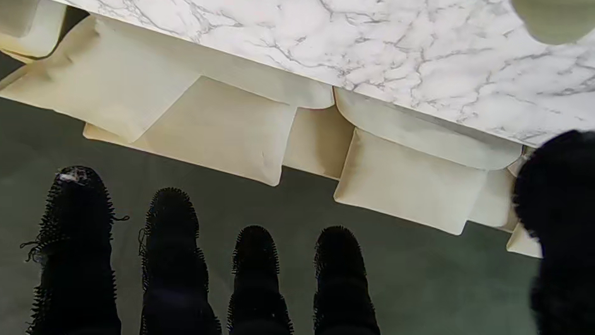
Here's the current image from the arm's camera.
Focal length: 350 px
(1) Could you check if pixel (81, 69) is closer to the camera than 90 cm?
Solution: yep
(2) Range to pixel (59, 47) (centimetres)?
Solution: It's 43.7 cm away.
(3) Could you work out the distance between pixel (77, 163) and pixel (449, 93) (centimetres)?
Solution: About 51.8 cm, straight-line.
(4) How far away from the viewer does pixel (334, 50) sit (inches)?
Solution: Roughly 15.1 in.
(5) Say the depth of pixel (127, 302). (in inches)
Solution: It's about 20.2 in away.
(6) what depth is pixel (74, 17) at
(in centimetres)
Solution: The depth is 44.2 cm.
